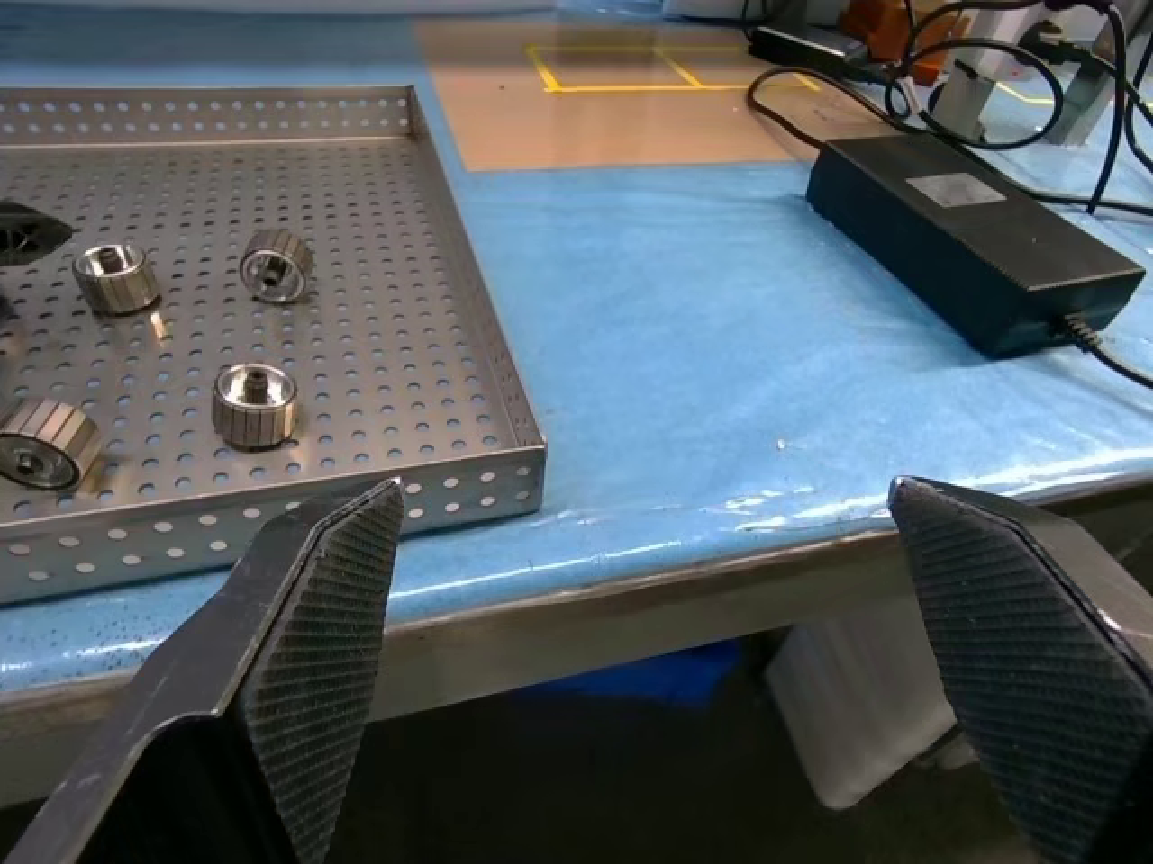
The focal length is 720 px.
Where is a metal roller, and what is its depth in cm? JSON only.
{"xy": [49, 441], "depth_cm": 27.4}
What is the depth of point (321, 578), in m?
0.074
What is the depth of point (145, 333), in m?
0.374
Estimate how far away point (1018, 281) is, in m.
0.405
